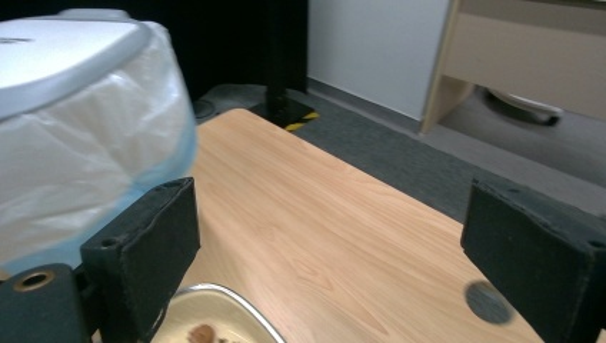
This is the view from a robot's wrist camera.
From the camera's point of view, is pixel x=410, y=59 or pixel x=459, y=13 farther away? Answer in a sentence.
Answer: Pixel x=410, y=59 is the farther one.
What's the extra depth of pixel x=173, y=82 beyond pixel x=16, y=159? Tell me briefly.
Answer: Approximately 4 inches.
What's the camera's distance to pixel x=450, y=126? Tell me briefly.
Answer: 63 inches or so.
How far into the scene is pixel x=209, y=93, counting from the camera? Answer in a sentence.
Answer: I'd say 70 inches.
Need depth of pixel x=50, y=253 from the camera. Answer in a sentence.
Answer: It's 9 inches away.
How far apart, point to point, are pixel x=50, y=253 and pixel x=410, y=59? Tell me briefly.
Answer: Approximately 58 inches.
